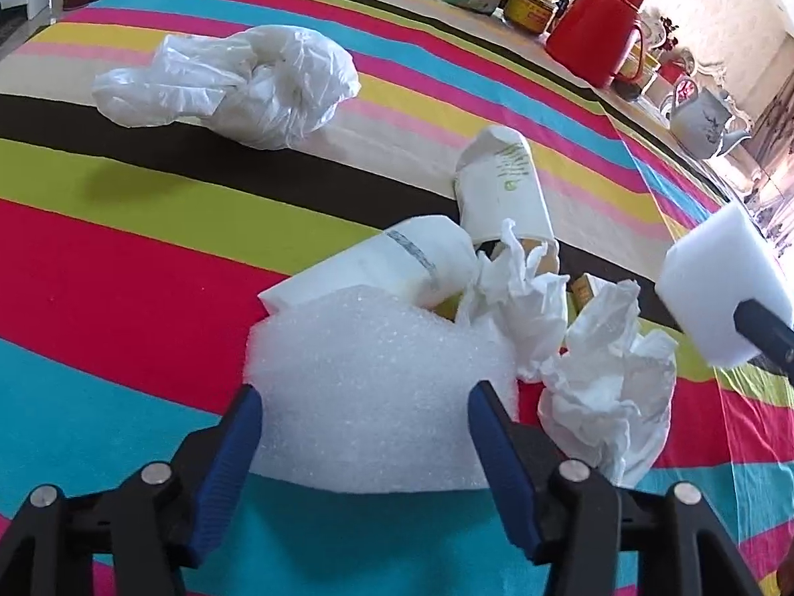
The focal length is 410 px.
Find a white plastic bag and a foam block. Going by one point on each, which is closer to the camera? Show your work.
White plastic bag: at (265, 86), depth ~ 18.4 cm
Foam block: at (365, 382), depth ~ 11.4 cm
Compare the depths: 11.4 < 18.4
Closer to the camera: foam block
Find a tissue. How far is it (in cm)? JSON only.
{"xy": [607, 398], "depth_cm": 14.6}
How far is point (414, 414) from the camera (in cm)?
11.5
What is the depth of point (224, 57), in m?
0.171
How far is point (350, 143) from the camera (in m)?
0.244
